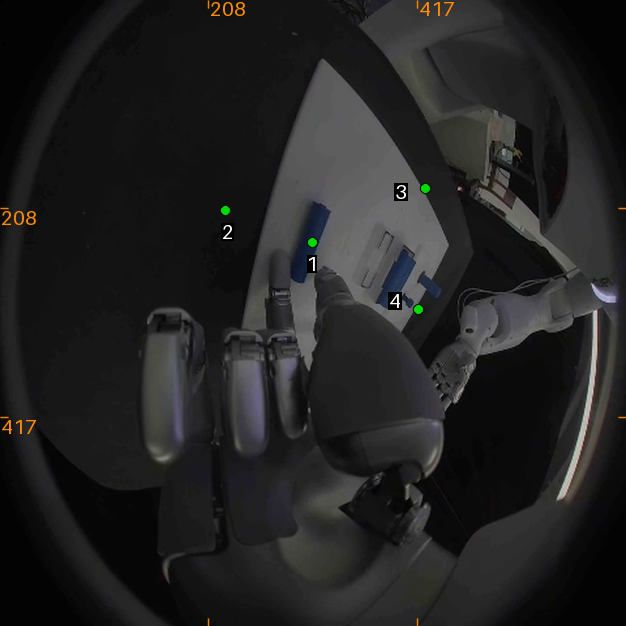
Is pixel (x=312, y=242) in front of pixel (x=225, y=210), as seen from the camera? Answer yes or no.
no
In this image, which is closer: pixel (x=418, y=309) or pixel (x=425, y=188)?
pixel (x=425, y=188)
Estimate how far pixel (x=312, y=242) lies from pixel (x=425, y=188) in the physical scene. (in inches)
7.3 inches
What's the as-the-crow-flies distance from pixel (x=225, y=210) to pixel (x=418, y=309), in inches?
17.8 inches
